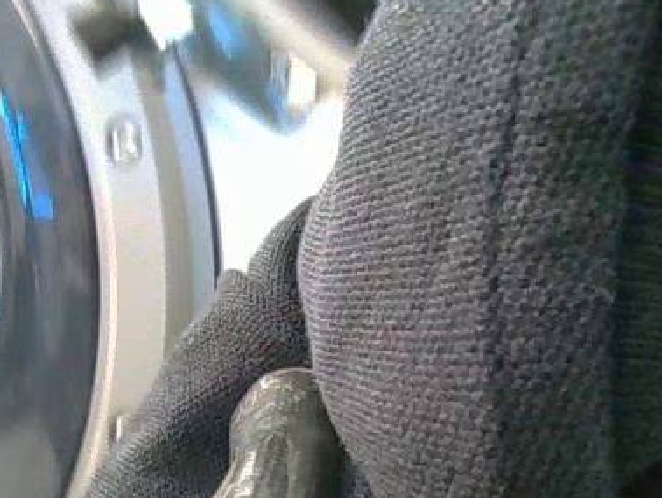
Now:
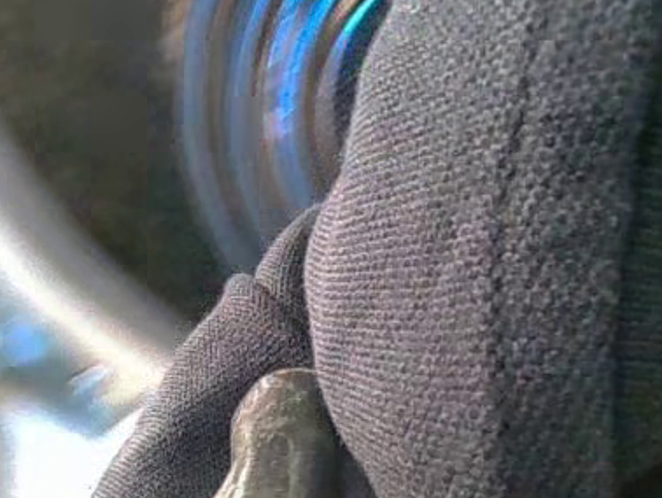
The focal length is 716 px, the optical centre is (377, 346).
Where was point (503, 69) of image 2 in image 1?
moved
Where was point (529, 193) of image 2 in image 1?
moved
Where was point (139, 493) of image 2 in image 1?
on the gripper
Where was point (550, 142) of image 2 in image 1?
moved
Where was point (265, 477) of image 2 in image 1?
on the gripper
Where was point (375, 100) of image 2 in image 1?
moved
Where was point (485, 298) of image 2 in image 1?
moved
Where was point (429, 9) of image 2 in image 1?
moved
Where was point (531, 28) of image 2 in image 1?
moved
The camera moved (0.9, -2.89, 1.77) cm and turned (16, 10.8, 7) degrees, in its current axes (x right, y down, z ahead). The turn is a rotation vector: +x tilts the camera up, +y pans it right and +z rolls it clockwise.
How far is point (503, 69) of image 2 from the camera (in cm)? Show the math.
Match in image 1: it moved, so can't triangulate
Depth ≈ 5.6 cm
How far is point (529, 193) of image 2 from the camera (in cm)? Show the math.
Match in image 1: it moved, so can't triangulate
Depth ≈ 5.5 cm
